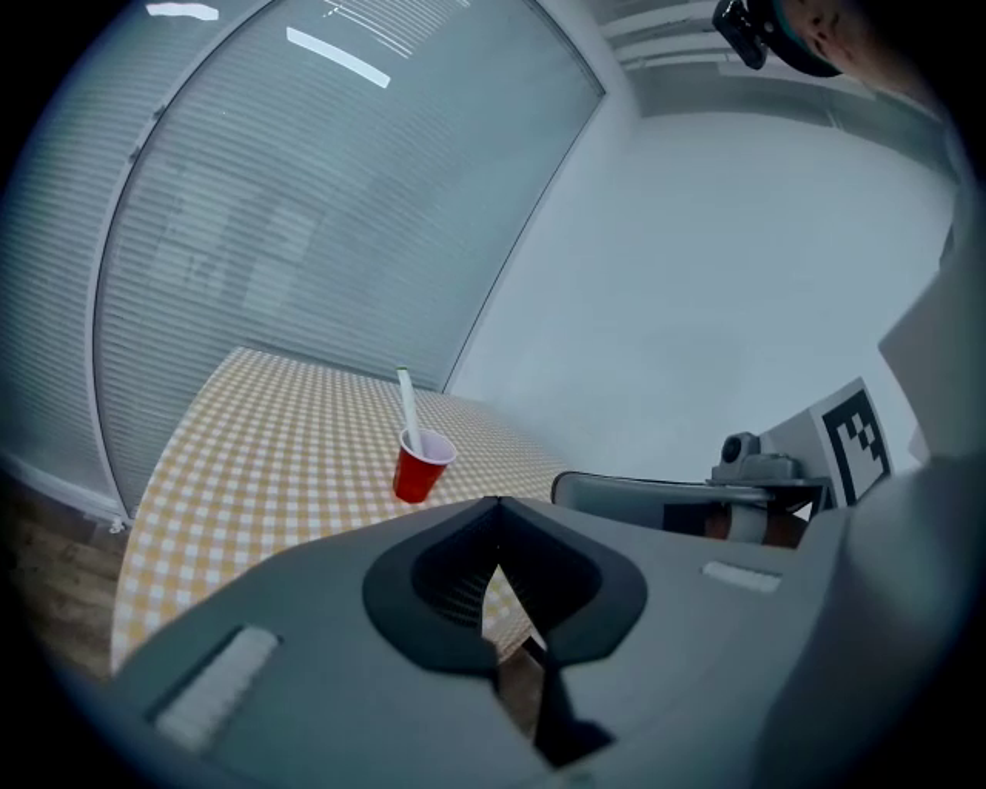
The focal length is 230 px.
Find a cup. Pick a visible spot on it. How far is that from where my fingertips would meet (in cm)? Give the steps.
Where the fingertips would meet: at (510, 498), depth ≈ 11.0 cm
Cup: at (416, 475), depth ≈ 24.8 cm
Forward = object depth − fingertip depth = 24.8 − 11.0 = 13.8 cm
Right of the fingertips ≈ -9.7 cm
Down from the fingertips ≈ 4.1 cm
Straight-line distance = √(forward² + right² + down²) = √(13.8² + (-9.7)² + 4.1²) = 17.4 cm
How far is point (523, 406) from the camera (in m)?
0.70
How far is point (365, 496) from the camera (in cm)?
22.9
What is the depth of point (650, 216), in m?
0.49
